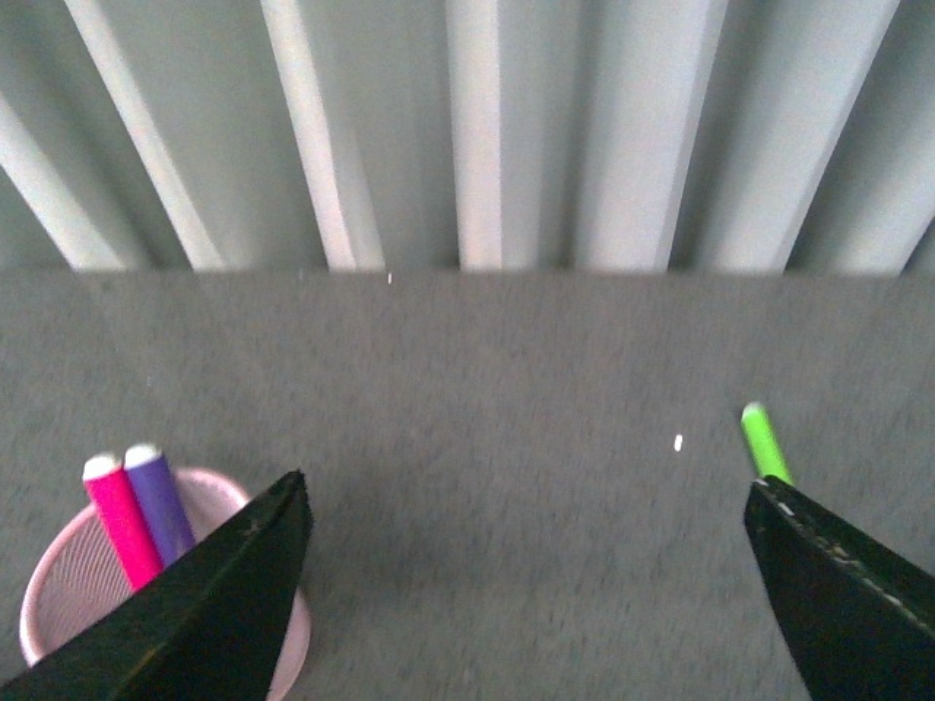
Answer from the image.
If this image were split down the middle into two tiles, which tile would hold the purple pen at pixel 143,463, right or left? Format: JSON Answer: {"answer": "left"}
A crop window starts centred on the image; to move it farther from the pink pen at pixel 108,488, should it slide right or left? Format: JSON Answer: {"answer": "right"}
